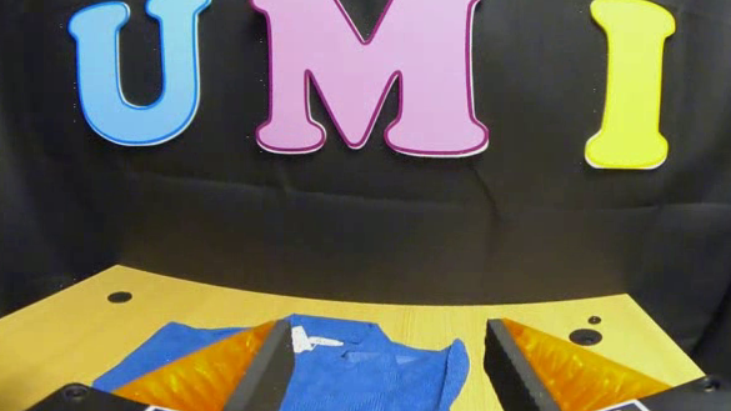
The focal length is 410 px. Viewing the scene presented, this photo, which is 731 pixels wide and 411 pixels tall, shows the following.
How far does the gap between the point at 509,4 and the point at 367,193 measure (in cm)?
39.2

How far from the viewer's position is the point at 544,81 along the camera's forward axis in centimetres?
51.5

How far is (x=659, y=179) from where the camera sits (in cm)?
53.8

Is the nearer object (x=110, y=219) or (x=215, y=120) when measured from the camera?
(x=215, y=120)

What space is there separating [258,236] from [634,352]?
2.199 ft

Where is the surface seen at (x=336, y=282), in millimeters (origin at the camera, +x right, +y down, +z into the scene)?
(-52, 162, 726)

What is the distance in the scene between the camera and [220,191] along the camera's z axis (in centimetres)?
68.0

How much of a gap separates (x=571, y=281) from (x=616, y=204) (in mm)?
182

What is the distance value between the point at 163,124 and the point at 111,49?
0.20 meters

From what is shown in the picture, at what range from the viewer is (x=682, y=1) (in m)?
0.41

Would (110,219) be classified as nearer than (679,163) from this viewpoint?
No

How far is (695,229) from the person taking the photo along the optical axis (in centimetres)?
56.1

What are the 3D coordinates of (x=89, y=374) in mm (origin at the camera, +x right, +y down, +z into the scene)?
(-399, 300, 435)

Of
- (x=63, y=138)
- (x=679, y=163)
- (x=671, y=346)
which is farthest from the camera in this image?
(x=63, y=138)

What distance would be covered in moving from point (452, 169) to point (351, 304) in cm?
34.2

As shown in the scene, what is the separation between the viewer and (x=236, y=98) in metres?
0.60

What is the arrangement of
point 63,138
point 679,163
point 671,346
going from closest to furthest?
point 671,346 → point 679,163 → point 63,138

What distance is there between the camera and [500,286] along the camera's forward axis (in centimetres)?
67.8

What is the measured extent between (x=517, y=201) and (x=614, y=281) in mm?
289

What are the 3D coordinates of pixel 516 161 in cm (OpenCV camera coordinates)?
(22.7, -7.0, 57.0)

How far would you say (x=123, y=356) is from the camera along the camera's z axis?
503mm

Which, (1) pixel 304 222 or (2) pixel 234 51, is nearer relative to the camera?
(2) pixel 234 51

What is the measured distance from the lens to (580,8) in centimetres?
46.2
